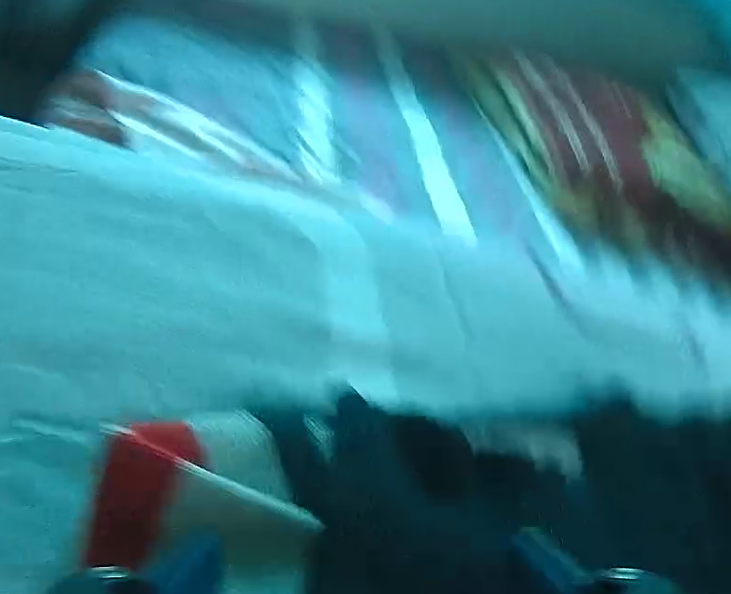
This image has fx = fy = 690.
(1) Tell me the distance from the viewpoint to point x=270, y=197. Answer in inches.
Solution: Point x=270, y=197 sits about 11.6 in away.
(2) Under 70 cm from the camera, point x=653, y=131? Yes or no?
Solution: No.
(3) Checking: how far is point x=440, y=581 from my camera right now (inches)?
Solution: Around 6.4 in.
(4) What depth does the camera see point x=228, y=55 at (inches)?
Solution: Depth: 47.7 in.
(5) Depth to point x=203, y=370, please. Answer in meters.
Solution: I'd estimate 0.208 m.
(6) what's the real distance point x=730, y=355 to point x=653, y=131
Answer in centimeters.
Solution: They're about 116.9 cm apart.
